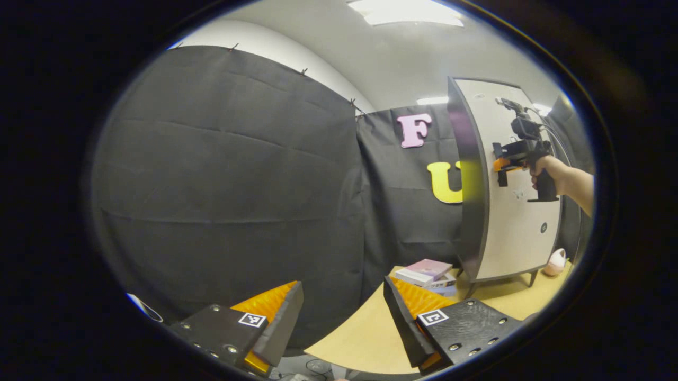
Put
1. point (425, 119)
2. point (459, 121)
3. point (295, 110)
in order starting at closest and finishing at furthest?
point (459, 121) < point (295, 110) < point (425, 119)

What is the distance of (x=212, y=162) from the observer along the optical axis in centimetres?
50.8

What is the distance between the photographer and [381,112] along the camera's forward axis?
143.6 cm

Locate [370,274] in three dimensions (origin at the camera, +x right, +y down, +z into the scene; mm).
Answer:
(247, 717, 1143)

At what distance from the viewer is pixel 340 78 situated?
2212 millimetres

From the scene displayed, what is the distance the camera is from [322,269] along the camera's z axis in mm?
913

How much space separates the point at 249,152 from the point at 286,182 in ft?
0.82

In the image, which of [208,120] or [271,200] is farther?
[271,200]

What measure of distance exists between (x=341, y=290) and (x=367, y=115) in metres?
1.73

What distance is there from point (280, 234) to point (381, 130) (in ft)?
4.09

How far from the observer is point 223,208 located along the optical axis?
1.779 feet

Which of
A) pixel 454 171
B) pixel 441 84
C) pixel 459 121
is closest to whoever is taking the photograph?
pixel 459 121

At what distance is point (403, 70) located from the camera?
1.95 m

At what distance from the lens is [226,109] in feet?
1.74

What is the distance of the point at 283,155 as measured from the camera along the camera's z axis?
79.9 cm

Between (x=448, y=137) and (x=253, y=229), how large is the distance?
4.779ft

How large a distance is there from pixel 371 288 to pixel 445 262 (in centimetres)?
61.2

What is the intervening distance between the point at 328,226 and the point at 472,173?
82.9 centimetres

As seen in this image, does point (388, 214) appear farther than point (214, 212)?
Yes

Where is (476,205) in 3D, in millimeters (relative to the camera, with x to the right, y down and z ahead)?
(485, 53, 445)

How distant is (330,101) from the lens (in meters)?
1.18

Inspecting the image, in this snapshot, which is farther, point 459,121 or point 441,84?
point 441,84

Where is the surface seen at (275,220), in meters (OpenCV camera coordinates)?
(-0.289, 0.151, 0.733)
